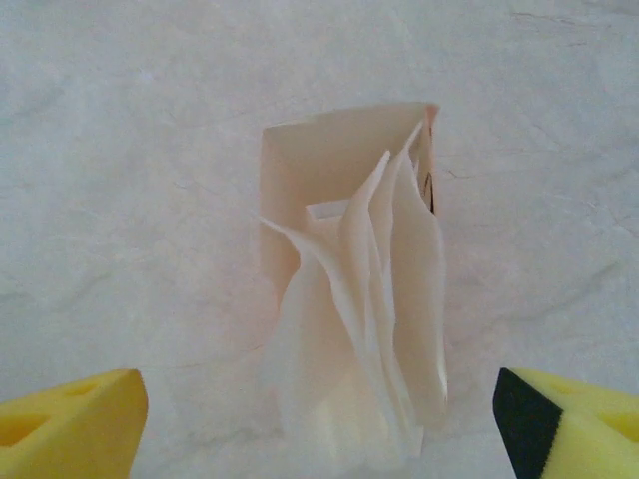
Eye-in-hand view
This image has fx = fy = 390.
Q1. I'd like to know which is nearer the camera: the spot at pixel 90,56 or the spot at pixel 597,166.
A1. The spot at pixel 597,166.

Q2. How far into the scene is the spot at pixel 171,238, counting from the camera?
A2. 0.233 meters.

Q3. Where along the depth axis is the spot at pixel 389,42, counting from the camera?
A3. 0.239 meters.

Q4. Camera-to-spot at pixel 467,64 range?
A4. 0.231 meters.

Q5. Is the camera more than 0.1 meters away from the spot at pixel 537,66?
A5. Yes.

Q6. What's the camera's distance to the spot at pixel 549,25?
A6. 0.229 meters.

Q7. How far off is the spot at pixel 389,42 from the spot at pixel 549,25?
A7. 0.093 meters.

